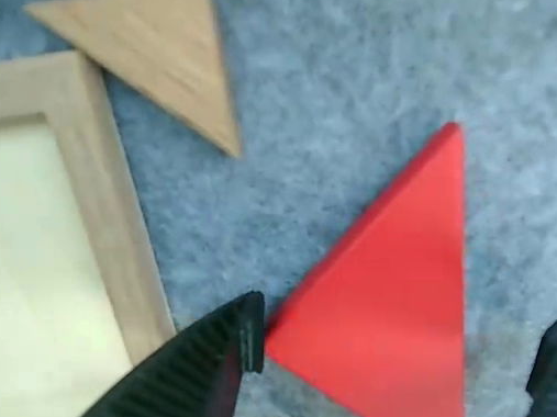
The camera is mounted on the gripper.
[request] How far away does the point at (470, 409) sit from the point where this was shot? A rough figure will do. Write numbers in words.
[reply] Thirteen centimetres.
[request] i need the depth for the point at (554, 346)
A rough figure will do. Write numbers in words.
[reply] Ten centimetres.
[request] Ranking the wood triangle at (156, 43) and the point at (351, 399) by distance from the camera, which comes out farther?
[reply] The point at (351, 399).
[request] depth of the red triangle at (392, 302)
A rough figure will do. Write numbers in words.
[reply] Eleven centimetres.
